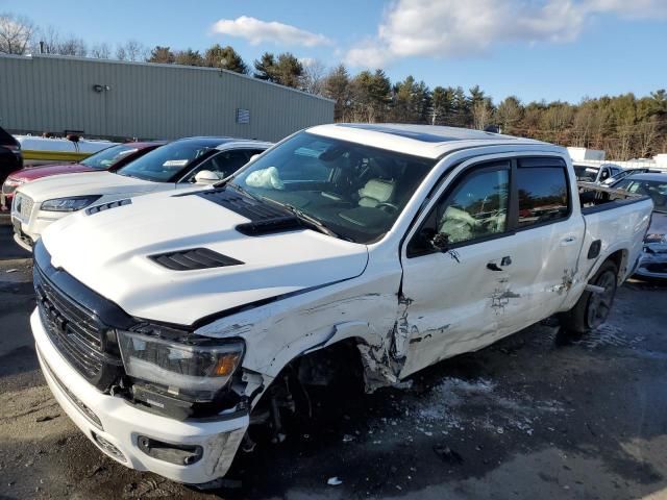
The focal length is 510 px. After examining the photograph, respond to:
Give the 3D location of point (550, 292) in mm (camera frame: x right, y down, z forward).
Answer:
(1820, 353, 4293)

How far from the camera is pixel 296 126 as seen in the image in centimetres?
3053

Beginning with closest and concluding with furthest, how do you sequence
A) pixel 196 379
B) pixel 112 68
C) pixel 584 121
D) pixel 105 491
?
pixel 196 379
pixel 105 491
pixel 112 68
pixel 584 121

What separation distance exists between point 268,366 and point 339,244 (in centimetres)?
81

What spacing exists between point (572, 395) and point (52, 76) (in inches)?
983

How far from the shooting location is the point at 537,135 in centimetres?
7056

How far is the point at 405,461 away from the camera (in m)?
3.05

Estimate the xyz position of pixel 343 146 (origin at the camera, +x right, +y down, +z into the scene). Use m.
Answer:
(0.07, -0.77, 3.78)

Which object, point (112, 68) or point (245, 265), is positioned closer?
point (245, 265)

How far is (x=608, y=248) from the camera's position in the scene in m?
5.04

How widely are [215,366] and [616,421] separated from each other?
3.17m

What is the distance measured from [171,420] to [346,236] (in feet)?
4.39

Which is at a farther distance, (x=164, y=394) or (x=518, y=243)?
(x=518, y=243)

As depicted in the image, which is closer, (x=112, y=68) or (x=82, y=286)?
(x=82, y=286)

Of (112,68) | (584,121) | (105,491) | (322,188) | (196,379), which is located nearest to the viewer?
(196,379)

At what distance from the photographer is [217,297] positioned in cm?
224

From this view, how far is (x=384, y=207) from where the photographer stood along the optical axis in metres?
3.14

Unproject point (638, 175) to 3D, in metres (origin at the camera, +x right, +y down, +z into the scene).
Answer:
(5.84, -1.43, 9.83)

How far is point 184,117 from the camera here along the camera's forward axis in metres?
25.6

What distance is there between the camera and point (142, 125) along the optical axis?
81.1ft

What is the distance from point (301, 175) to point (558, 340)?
3.38m

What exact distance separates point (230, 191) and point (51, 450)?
197cm

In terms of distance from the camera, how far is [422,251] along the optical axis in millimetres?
3002
